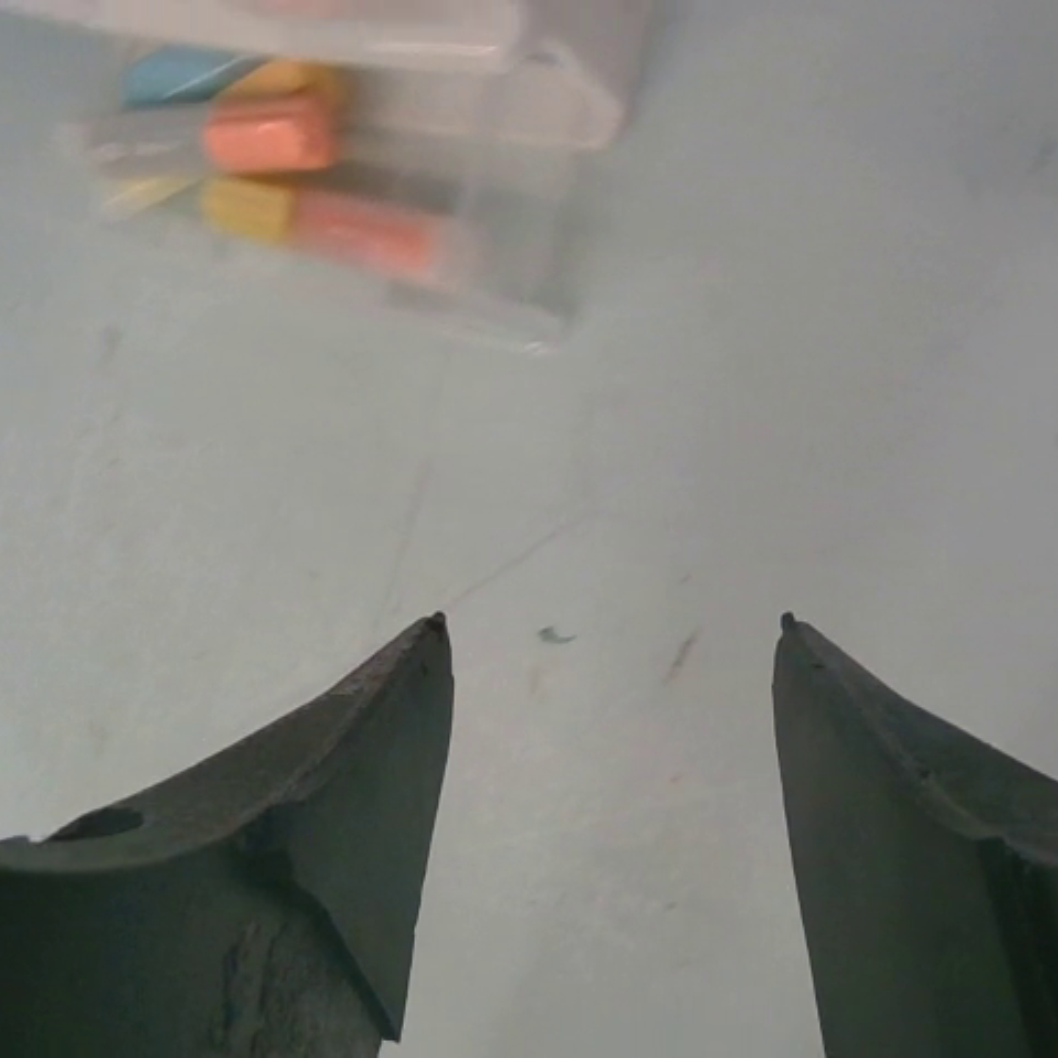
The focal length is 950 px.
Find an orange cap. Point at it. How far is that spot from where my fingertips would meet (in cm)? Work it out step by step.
Where the fingertips would meet: pixel (610, 637), depth: about 14.9 cm
Orange cap: pixel (265, 133), depth: about 32.1 cm
Ahead = object depth - fingertip depth = 32.1 - 14.9 = 17.2 cm
Right of the fingertips: about -11.9 cm
Down from the fingertips: about -15.1 cm
Straight-line distance = sqrt(ahead^2 + right^2 + down^2) = sqrt(17.2^2 + (-11.9)^2 + (-15.1)^2) = 25.8 cm
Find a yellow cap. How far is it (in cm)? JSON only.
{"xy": [245, 203], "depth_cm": 34.0}
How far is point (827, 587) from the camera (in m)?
0.293
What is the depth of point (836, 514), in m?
0.291
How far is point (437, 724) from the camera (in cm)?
13.9
